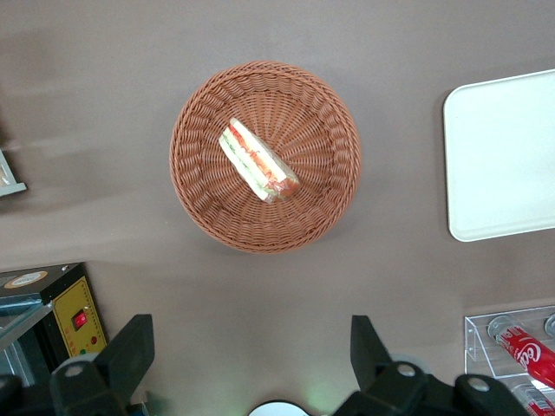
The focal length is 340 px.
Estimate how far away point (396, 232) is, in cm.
60.0
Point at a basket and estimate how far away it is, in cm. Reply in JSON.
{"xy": [200, 185], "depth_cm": 56.0}
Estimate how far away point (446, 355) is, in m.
0.665
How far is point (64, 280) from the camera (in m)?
0.558
